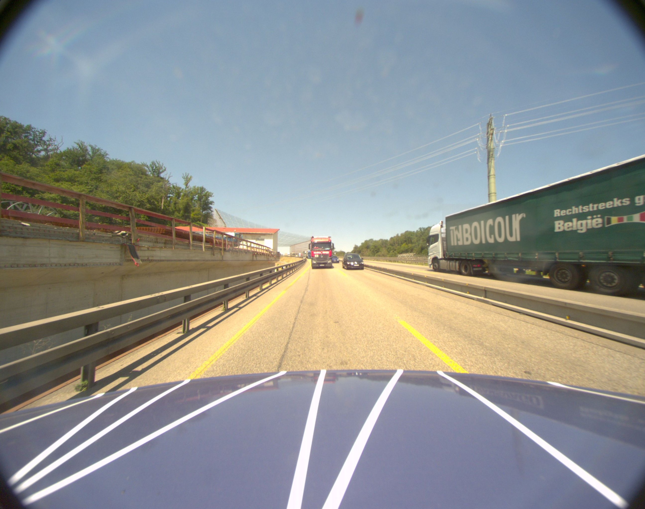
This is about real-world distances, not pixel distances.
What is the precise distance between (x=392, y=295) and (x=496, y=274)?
7546 millimetres

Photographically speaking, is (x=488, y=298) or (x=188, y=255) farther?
(x=188, y=255)

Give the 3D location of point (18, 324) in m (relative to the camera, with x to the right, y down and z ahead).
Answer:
(-9.11, 2.01, 6.76)

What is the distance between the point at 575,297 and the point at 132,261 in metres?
16.4

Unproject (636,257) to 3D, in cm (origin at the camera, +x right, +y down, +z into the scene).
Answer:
(883, 1, 640)

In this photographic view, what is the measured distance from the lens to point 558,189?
334 inches

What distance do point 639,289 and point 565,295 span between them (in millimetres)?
1747

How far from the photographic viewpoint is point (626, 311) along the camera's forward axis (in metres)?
5.92

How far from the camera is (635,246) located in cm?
641

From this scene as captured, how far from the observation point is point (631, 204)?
21.3ft

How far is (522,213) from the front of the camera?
10030 millimetres

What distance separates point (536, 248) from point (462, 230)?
5.11 meters

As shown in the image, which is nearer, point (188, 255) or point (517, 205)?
point (517, 205)

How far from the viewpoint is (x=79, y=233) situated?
746 cm

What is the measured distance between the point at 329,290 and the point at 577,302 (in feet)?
27.7

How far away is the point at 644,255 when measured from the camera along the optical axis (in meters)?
6.27

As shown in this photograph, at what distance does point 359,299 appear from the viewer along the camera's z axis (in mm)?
8503

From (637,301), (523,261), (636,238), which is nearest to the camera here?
(636,238)

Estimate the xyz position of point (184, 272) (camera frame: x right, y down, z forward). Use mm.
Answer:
(-9550, 1051, 15524)

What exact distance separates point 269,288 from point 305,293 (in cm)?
296

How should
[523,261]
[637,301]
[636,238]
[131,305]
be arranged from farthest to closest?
[131,305] → [523,261] → [637,301] → [636,238]

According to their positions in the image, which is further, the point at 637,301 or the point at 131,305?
the point at 131,305

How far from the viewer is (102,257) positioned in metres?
8.34
